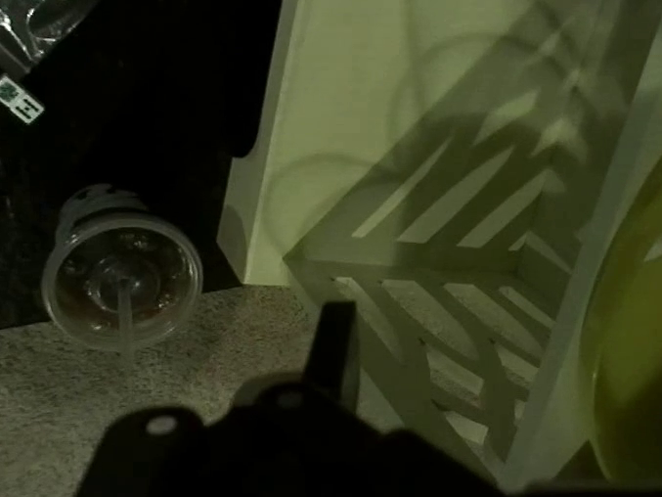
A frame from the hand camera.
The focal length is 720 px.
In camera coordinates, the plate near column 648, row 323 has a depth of 10.7 inches.
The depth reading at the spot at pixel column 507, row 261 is 26.5 inches.
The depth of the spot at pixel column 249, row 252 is 22.5 inches.
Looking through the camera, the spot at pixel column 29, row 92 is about 21.9 inches away.
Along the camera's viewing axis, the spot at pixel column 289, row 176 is 22.0 inches out.
